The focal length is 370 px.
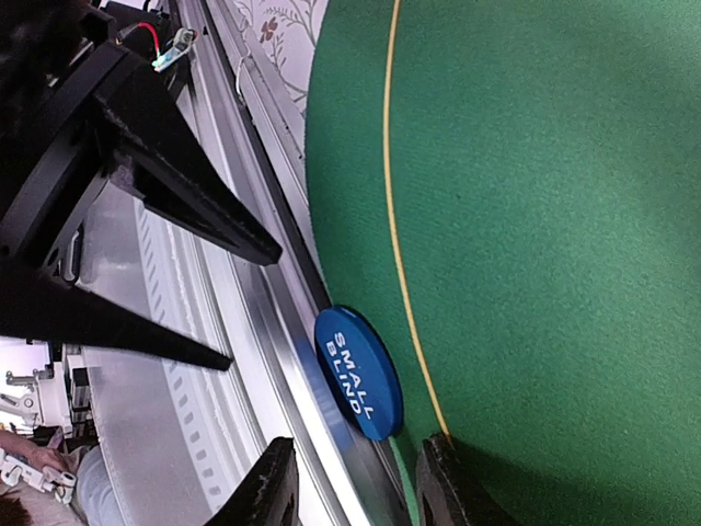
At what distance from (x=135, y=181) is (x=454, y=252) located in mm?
110

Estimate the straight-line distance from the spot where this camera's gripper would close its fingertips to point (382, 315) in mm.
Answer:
39

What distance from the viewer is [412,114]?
0.318 feet

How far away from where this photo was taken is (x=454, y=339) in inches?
3.43

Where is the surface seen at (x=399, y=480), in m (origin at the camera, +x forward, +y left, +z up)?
(0.111, -0.016, -0.074)

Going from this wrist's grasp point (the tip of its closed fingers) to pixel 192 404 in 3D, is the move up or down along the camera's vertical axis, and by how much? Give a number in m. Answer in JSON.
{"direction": "down", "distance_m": 0.027}

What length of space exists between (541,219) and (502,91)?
33 mm

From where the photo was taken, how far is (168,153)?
91mm

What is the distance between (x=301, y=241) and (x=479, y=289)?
8.9 centimetres

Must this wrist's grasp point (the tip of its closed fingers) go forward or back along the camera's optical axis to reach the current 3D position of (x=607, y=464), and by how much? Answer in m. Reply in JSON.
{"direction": "back", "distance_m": 0.034}

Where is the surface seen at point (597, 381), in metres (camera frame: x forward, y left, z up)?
(0.064, -0.051, -0.025)

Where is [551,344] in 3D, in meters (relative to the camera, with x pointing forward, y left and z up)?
(0.071, -0.043, -0.018)

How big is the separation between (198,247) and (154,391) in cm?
12.2

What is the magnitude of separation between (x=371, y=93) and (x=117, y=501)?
61.8cm

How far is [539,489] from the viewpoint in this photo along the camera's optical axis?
0.07 metres

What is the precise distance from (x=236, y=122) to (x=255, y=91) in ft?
0.07

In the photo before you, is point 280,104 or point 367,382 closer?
point 367,382

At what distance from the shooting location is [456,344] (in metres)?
0.09

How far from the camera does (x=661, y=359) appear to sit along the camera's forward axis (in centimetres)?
5.5

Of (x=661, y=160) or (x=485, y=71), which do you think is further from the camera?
(x=485, y=71)

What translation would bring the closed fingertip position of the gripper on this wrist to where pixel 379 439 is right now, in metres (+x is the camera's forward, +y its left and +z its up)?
(0.014, -0.007, -0.004)

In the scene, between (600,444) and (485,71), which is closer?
(600,444)

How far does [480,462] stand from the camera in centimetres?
8.0

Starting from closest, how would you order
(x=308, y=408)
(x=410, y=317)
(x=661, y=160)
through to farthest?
(x=661, y=160)
(x=410, y=317)
(x=308, y=408)

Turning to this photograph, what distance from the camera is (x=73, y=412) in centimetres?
53.1

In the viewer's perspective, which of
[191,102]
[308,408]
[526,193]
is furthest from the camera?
[191,102]

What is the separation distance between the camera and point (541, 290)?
74 mm
